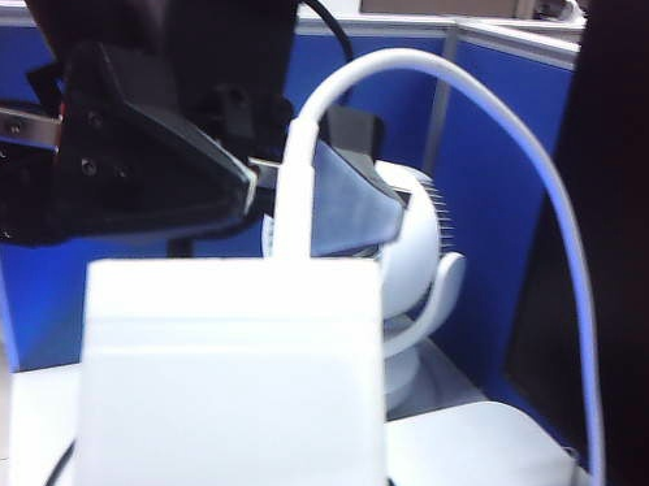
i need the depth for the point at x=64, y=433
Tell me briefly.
Seen from the camera, the point at x=64, y=433 lies at a depth of 65.0 cm.
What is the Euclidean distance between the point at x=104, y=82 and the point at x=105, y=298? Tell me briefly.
The real-world distance between the point at x=104, y=82 and the point at x=105, y=298 is approximately 11.9 cm.
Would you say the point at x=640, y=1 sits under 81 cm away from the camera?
yes
